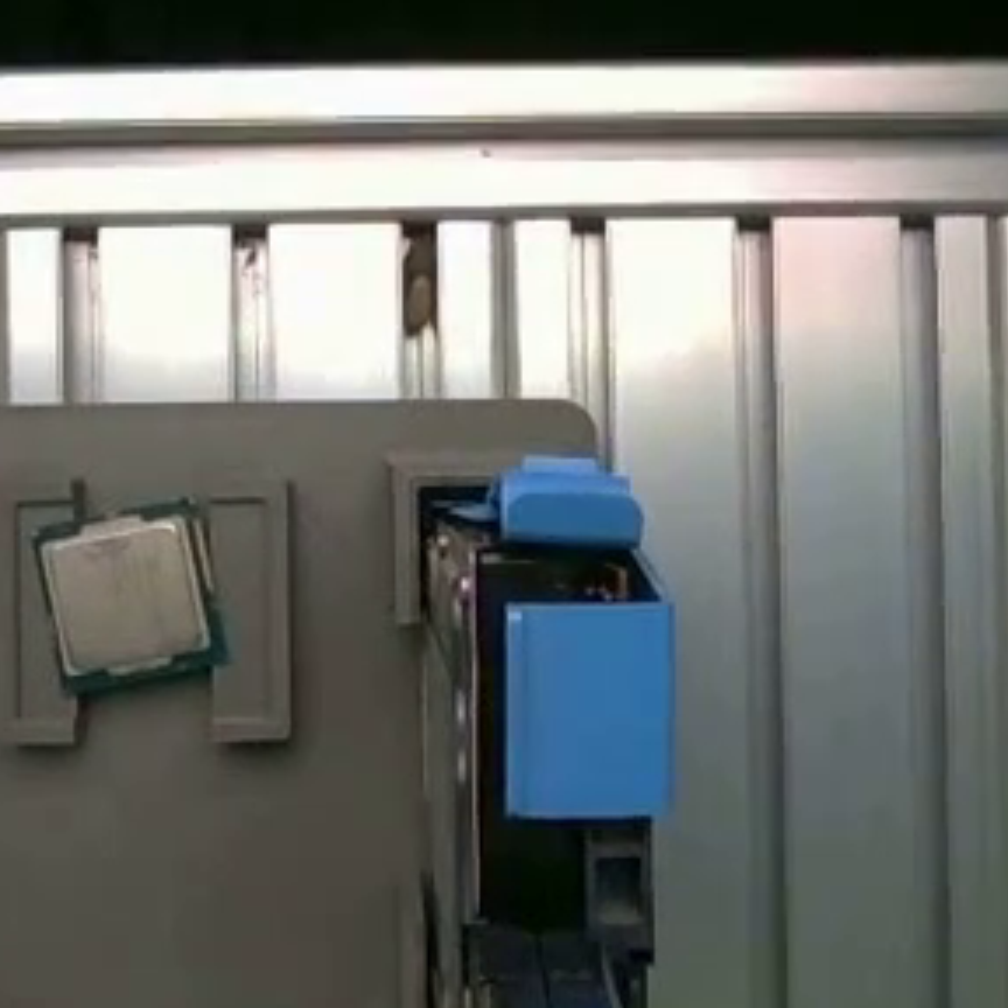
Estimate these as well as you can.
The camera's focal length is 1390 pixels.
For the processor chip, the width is 0.035 meters.
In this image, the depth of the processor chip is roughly 0.303 meters.
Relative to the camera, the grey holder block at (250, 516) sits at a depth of 0.308 meters.
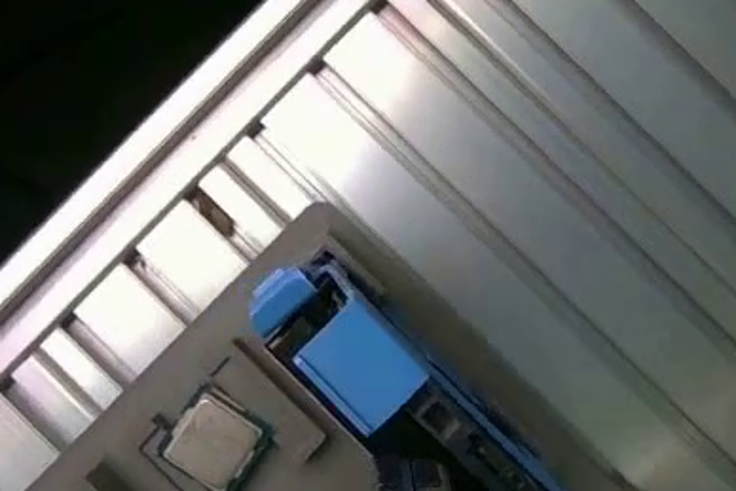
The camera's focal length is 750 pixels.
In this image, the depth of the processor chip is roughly 0.312 meters.
